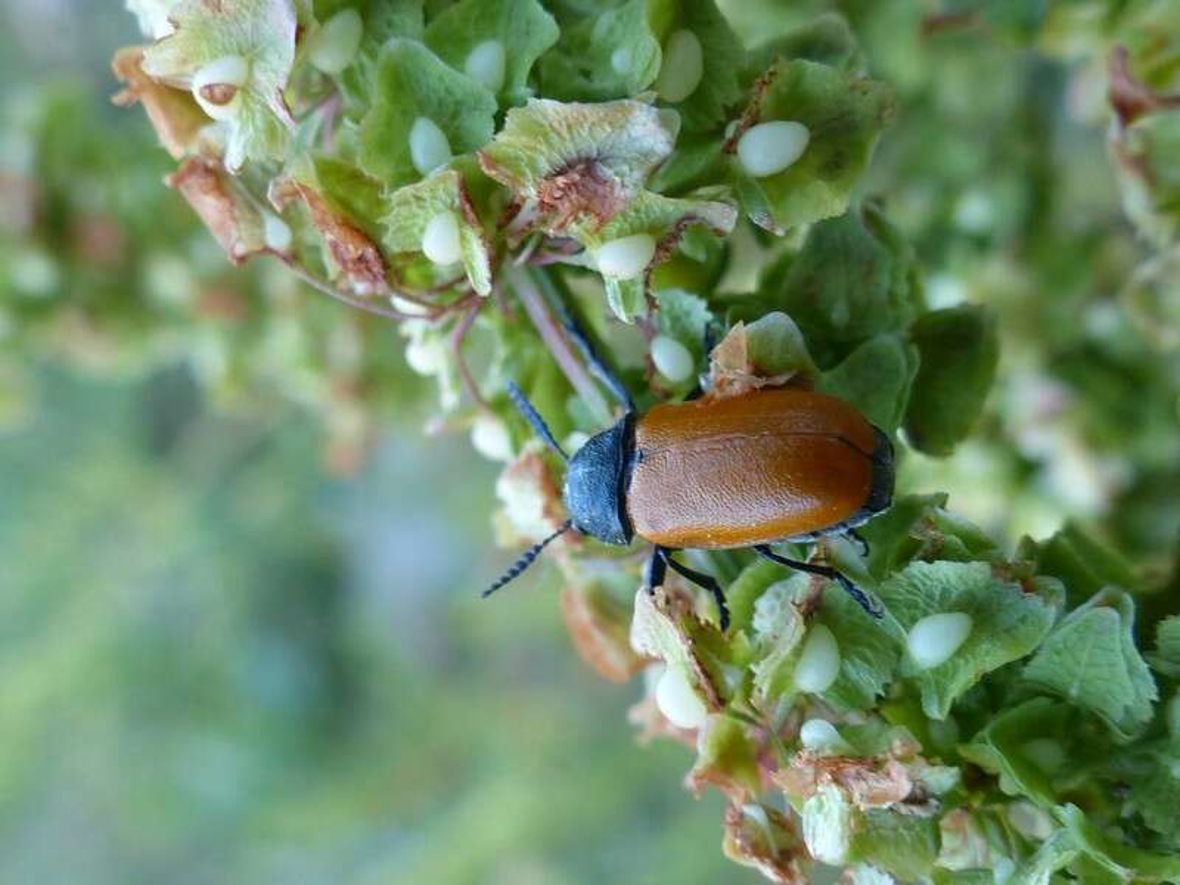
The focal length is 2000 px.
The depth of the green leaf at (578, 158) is 60mm.
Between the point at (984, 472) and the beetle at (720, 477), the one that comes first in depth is the beetle at (720, 477).
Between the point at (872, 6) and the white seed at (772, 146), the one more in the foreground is the white seed at (772, 146).
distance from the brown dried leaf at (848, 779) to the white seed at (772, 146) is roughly 19mm
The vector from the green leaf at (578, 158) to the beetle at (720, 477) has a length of 14mm.
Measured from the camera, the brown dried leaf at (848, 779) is 59mm away.
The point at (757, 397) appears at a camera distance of 64mm.
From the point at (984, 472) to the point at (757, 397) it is 33mm.
